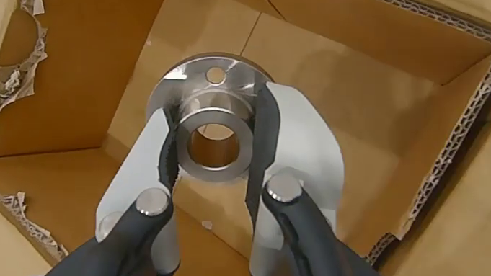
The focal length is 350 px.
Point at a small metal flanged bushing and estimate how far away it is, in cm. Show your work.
Pixel: (209, 94)
Edge pixels: (189, 174), (218, 54)
Size in pixels = √((218 - 189)² + (174 - 54)²) = 123 px
Real size ≈ 4.7 cm
Distance from the camera = focal length × real size / size in pixels = 350 × 4.7 / 123 = 13.4 cm
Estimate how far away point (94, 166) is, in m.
0.378
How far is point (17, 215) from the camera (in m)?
0.262
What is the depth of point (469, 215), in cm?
13.5
